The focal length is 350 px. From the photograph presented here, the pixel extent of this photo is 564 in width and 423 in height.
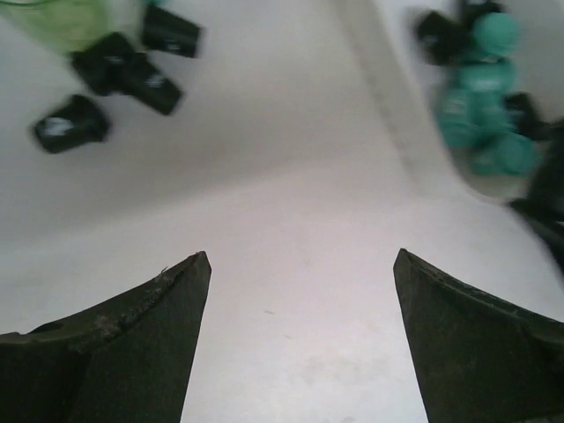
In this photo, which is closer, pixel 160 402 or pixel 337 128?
pixel 160 402

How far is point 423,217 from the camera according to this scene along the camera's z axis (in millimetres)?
311

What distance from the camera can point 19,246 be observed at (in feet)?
0.817

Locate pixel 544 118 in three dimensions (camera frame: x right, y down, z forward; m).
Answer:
(0.243, -0.088, 0.317)

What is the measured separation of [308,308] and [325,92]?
0.186 metres

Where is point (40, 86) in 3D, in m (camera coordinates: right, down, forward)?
(-0.182, -0.095, 0.257)

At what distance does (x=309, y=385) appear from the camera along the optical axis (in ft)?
0.929

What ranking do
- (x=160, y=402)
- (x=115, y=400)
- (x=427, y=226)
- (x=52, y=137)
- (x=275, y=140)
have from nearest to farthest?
(x=115, y=400) → (x=160, y=402) → (x=52, y=137) → (x=275, y=140) → (x=427, y=226)

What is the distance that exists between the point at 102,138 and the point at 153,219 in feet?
0.227

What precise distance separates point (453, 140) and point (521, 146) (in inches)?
2.03

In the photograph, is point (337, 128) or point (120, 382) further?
point (337, 128)

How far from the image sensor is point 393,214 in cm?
30.5

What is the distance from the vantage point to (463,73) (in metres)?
0.304

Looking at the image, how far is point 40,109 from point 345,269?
0.269 m

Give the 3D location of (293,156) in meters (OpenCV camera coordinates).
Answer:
(0.009, -0.048, 0.291)

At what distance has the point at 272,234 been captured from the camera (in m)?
0.285

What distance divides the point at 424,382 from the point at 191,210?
20.9 cm

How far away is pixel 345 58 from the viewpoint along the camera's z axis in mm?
305

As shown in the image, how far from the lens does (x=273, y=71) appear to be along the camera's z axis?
0.958 feet

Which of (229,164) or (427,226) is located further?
(427,226)

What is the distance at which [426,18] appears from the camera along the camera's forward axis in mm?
297

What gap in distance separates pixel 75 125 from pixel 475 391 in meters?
0.262

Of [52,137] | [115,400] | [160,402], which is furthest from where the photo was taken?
[52,137]
